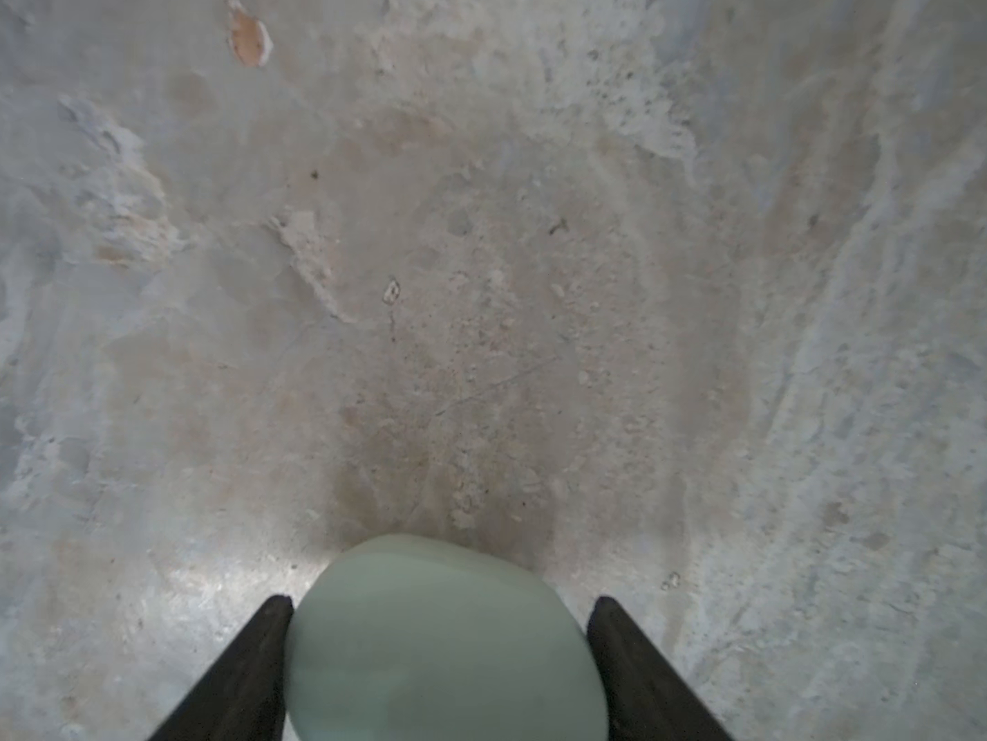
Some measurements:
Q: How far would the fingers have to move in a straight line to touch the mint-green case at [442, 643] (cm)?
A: 1.9
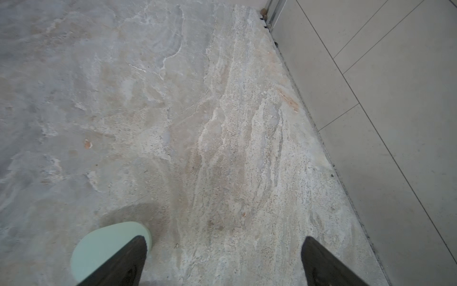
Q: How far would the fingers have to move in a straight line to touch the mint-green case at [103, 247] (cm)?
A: 12.7
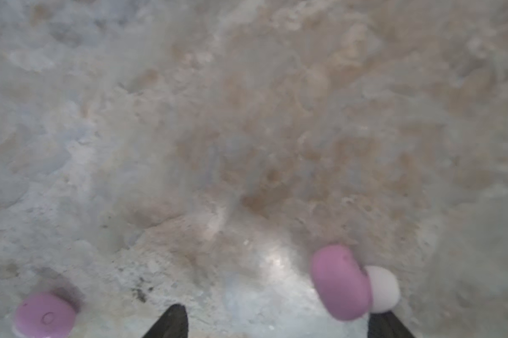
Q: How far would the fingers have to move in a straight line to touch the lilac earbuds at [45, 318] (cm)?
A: 9.4
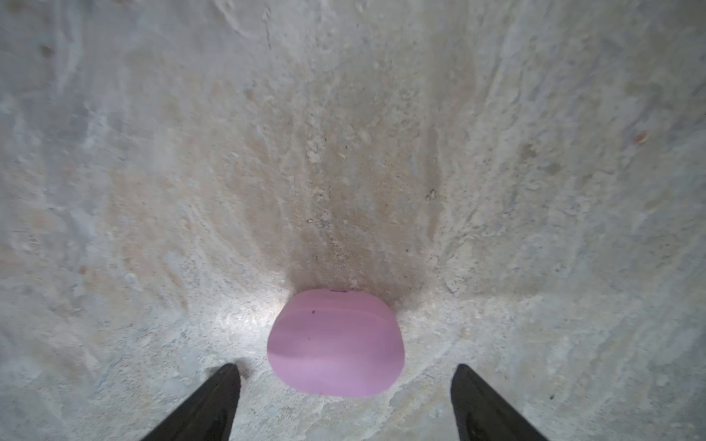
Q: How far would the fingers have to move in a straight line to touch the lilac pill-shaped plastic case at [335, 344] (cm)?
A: 1.2
